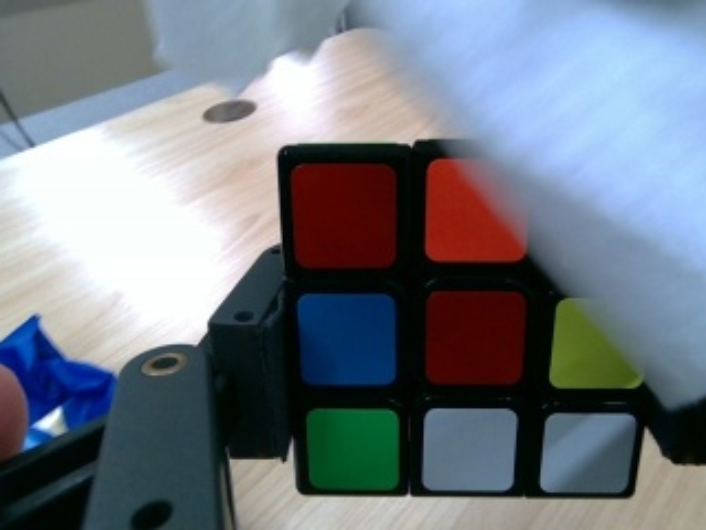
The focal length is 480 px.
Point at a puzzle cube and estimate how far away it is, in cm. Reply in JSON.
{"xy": [457, 332], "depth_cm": 7.7}
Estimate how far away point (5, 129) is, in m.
1.281
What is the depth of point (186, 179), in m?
0.354
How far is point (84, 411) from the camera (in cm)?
17.3
